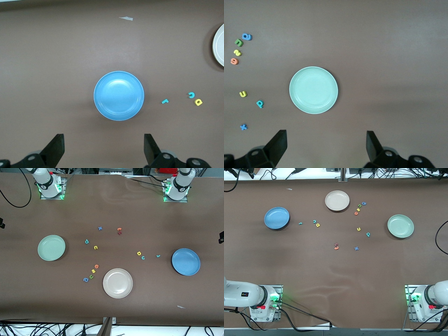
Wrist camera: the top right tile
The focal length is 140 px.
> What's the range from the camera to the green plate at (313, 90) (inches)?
22.3 inches
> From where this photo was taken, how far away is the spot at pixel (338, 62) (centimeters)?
54.8 centimeters
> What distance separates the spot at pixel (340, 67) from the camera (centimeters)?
55.1 centimeters
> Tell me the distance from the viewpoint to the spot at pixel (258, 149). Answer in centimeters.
11.0 centimeters
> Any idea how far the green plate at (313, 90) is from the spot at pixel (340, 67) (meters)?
0.150 meters
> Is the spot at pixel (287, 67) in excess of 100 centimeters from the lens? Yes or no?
no
